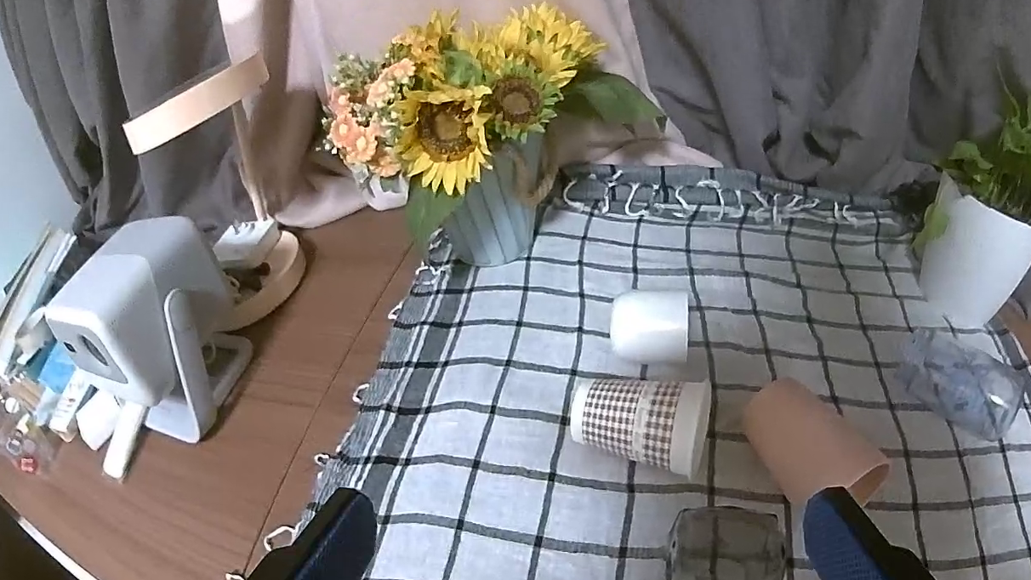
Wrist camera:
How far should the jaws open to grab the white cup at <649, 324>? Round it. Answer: around 7 centimetres
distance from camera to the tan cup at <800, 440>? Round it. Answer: around 34 centimetres
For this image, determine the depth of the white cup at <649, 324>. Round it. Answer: around 43 centimetres
